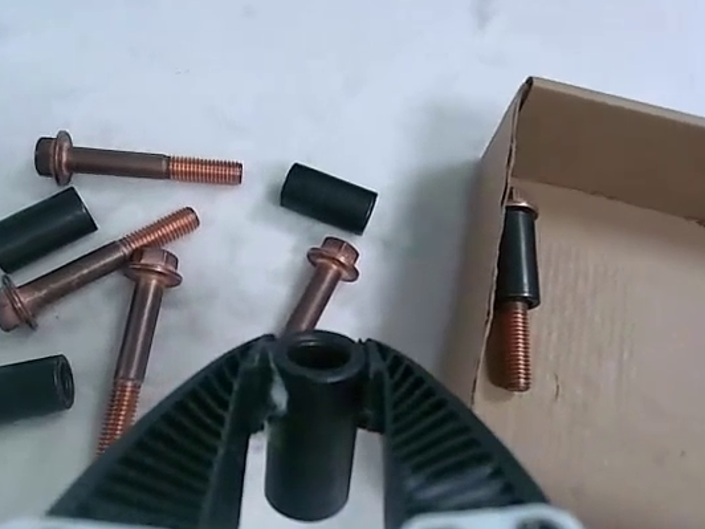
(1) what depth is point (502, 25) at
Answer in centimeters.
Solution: I'd estimate 28.6 cm.
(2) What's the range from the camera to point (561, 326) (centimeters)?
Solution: 22.5 cm from the camera.
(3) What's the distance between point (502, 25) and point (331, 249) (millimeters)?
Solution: Around 152 mm, point to point.
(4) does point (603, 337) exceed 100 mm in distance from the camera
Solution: Yes.
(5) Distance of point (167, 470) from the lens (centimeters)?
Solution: Estimated at 9.1 cm.
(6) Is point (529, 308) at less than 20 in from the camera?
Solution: Yes.
